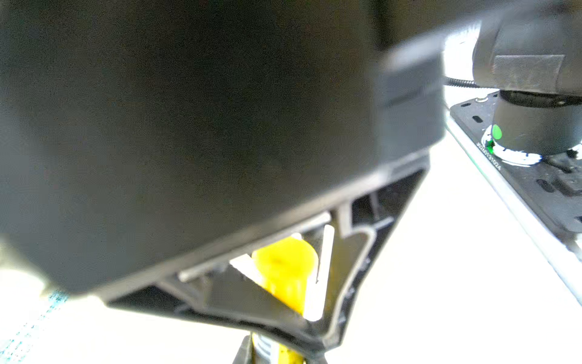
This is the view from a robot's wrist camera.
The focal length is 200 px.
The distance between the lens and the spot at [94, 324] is 30.3 cm.
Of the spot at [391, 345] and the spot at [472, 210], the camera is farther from the spot at [472, 210].
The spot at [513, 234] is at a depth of 16.4 cm.
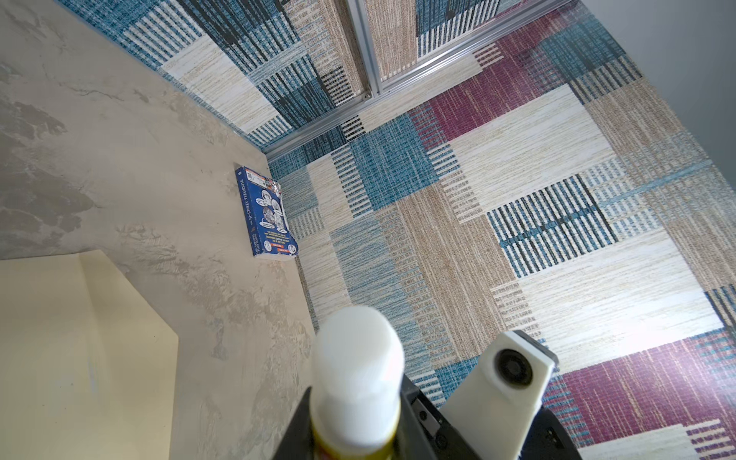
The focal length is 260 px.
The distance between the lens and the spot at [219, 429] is 32.3 cm.
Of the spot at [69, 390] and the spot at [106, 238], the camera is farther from the spot at [106, 238].
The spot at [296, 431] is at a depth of 6.8 cm.
